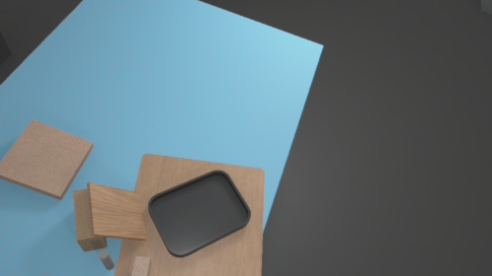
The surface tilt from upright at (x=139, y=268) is 90 degrees.
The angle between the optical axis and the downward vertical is 36 degrees.
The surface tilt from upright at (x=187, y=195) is 90 degrees.
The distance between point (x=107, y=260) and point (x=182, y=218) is 20.9 cm.
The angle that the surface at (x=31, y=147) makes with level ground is 9 degrees.
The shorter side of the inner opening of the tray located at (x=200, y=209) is 16.3 cm.
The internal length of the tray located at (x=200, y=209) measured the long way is 21.8 cm.
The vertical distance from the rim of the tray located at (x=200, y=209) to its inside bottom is 1.8 cm.
